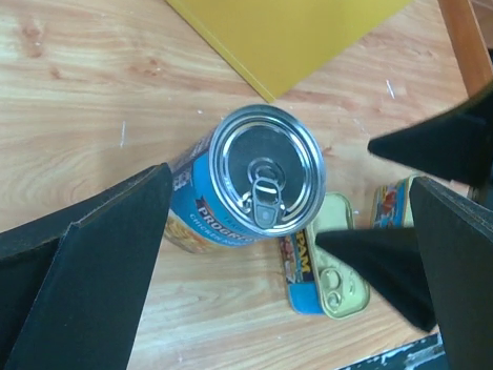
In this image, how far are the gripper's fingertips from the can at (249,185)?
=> 104 mm
